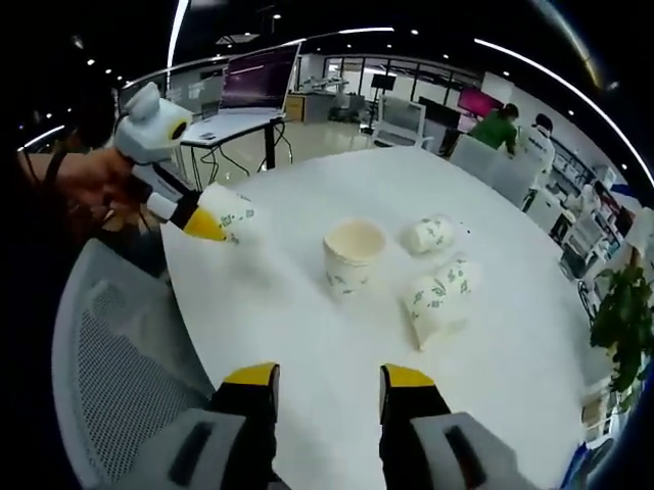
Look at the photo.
**Estimate the physical length of the cup @ x=353, y=245 from the picture. A rough figure will do.**
It's 0.08 metres long.

**I'm wondering whether the cup @ x=353, y=245 is less wide than 0.13 metres. (Y/N)**
Y

**I'd like the distance from the camera to the cup @ x=353, y=245. A rough figure will do.**
Depth: 0.23 metres.

